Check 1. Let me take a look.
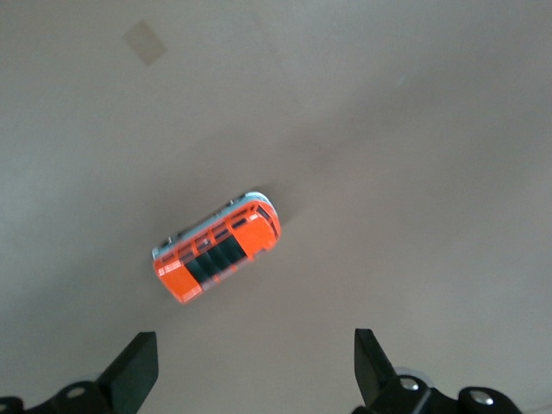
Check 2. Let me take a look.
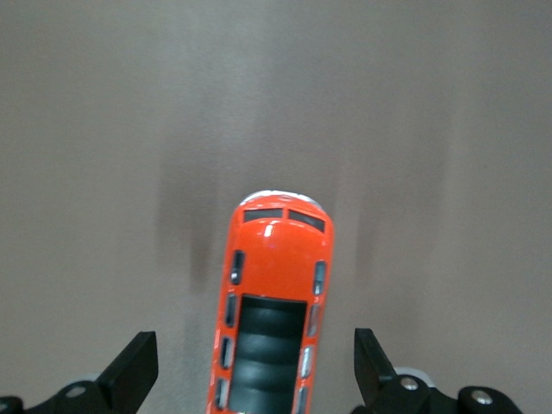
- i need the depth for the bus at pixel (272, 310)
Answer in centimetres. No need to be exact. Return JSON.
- {"result_cm": 14}
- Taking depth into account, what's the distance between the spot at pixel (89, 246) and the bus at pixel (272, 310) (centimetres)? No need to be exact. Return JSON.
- {"result_cm": 11}
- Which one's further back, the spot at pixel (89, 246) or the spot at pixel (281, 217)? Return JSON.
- {"result": "spot at pixel (89, 246)"}
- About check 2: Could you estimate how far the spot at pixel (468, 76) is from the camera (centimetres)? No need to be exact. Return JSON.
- {"result_cm": 18}
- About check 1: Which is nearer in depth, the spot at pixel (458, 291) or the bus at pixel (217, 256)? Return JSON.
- {"result": "bus at pixel (217, 256)"}
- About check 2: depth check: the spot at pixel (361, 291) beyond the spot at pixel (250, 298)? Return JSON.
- {"result": true}
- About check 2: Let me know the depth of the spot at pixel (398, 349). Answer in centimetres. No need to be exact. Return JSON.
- {"result_cm": 19}
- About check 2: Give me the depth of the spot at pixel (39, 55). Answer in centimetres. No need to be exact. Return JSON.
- {"result_cm": 18}
